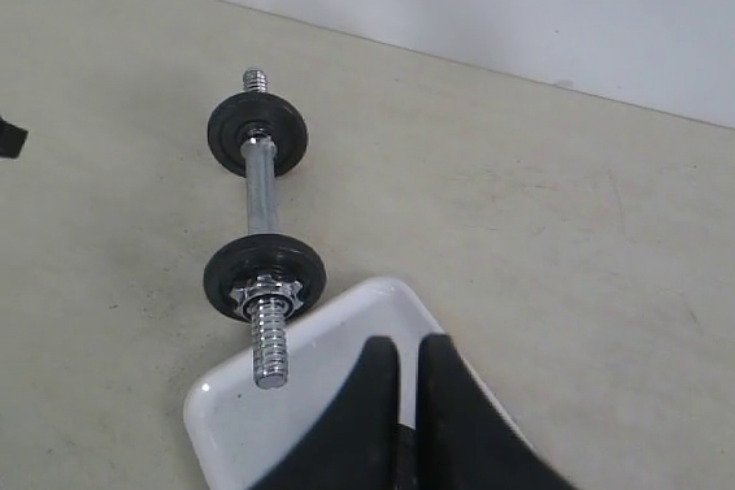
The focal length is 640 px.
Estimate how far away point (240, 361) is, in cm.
50.4
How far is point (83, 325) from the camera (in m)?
0.554
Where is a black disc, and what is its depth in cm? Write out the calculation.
Location: (252, 255)
Edges: (204, 279), (325, 273)
Span in pixels = √((325 − 204)² + (279 − 273)²) = 121 px
Actual span ≈ 9.1 cm
Distance from the camera = focal length × actual span ÷ span in pixels = 640 × 9.1 ÷ 121 = 48.1 cm
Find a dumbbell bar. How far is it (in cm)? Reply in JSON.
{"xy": [264, 277], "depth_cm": 47.2}
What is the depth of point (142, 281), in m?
0.579
